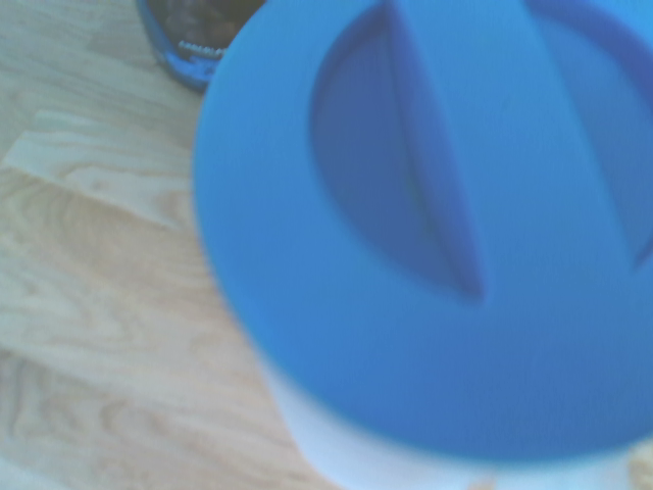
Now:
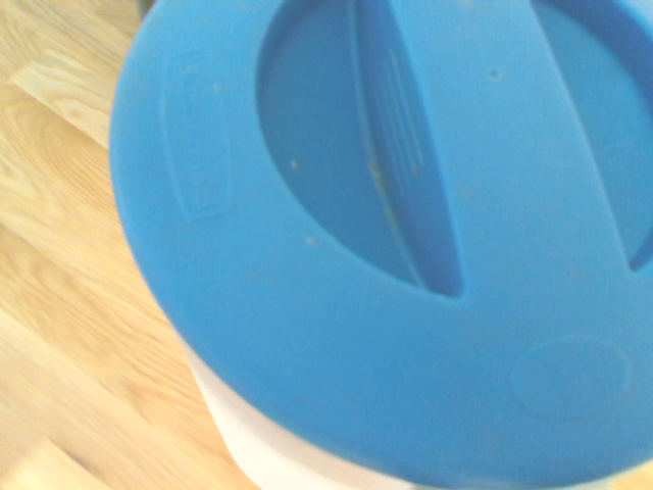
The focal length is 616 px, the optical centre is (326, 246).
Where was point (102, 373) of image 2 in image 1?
out of view
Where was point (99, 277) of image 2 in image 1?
[194, 406]
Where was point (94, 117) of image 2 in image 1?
[123, 184]
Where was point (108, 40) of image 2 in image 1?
[114, 78]
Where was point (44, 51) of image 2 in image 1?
[35, 114]
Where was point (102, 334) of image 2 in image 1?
out of view
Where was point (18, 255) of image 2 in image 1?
[75, 404]
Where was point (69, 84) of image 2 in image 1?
[80, 148]
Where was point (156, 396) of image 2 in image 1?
out of view
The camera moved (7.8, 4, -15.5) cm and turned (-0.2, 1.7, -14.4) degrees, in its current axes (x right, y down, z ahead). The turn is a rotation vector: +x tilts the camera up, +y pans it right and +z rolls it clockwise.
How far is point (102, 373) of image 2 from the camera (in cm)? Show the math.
Match in image 1: out of view, so can't triangulate
Estimated depth ~ 45.0 cm
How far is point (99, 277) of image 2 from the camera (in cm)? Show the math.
Match in image 1: (194, 406)
Lens distortion: small
Without the rotation = (194, 406) rotated by (0.2, -1.7, 14.4) degrees = (139, 365)
Disparity in y = 365 - 277 = 88 px
Pixels from centre = 365 - 246 = 119 px
Depth = (focal length * move down - pixels from centre * move ahead) / disparity = (616 * 4 - 119 * (-15.5)) / 88 = (2464 - (-1844.5)) / 88 = 4308.5 / 88 = 49.0 cm
